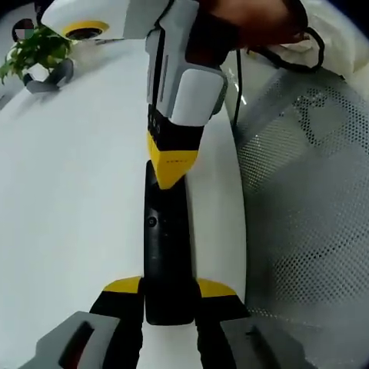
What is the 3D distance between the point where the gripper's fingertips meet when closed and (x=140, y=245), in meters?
0.031

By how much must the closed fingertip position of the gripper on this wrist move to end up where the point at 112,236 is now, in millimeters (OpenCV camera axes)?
(-55, -11, 17)

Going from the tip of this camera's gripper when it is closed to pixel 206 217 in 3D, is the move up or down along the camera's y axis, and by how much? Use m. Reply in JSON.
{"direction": "up", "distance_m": 0.029}

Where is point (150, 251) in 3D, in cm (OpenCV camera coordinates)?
(-2.8, 5.5, 12.5)

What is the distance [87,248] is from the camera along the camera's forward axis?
0.417 feet

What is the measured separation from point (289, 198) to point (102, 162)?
211 mm

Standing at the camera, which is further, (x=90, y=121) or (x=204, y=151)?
(x=90, y=121)

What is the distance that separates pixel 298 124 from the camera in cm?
13.8

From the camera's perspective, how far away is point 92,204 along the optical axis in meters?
0.151

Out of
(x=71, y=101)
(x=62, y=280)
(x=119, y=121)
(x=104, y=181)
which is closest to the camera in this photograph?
(x=62, y=280)

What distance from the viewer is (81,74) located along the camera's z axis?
1.226 feet

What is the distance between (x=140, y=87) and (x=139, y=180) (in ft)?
0.757

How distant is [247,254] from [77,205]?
18.6cm

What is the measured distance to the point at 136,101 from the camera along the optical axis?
252mm

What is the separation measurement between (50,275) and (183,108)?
0.630 feet

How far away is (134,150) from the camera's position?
0.190 metres

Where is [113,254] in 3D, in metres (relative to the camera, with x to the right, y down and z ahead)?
(-0.064, 0.063, 0.128)

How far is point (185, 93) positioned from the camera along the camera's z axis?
6.9 centimetres

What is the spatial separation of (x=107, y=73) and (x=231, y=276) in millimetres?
527

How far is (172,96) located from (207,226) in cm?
11.5

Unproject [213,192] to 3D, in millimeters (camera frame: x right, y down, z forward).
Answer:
(30, 8, 166)

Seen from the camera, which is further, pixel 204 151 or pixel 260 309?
pixel 204 151

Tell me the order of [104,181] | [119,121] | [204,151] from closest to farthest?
[104,181], [204,151], [119,121]

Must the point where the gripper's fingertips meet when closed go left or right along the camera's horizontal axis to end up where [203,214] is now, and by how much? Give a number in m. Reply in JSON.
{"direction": "right", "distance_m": 0.031}

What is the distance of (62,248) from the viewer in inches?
4.84

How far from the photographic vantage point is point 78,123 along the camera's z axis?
0.728 feet

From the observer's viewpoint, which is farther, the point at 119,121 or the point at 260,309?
the point at 119,121
